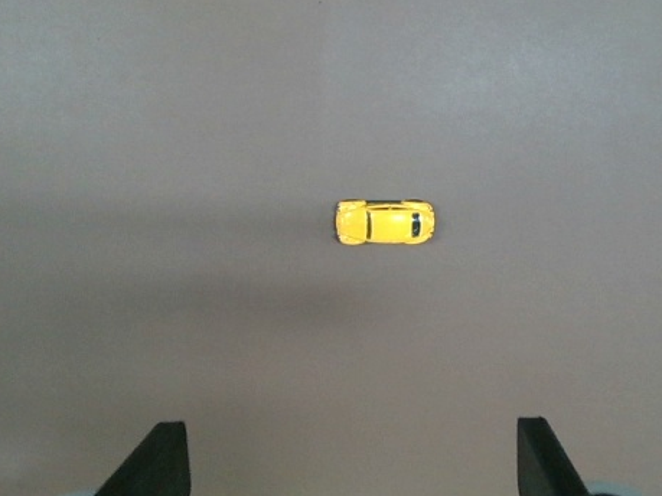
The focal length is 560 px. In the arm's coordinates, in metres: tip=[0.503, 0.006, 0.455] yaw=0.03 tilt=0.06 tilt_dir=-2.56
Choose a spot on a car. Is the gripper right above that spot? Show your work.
Car: at (384, 222)
Going straight down, the gripper lands at: (397, 222)
Error right in the image ≈ -0.013 m
Error up in the image ≈ 0.000 m
Image right, in the arm's axes = (cos(yaw), sin(yaw)) = (cos(0.03), sin(0.03)) = (1.000, 0.030)
Image up, in the arm's axes = (-sin(yaw), cos(yaw)) = (-0.030, 1.000)
Move = error right * image right + error up * image up = -0.013 * (1.000, 0.030) + 0.000 * (-0.030, 1.000) = (-0.013, 0.000) m
Target = tip + move = (0.503, 0.006) + (-0.013, 0.000) = (0.490, 0.006) m
Distance to move = sqrt((-0.013)^2 + 0.000^2) = 0.013 m
Lined up (within 0.02 m)? 0.013 < 0.02, so yes
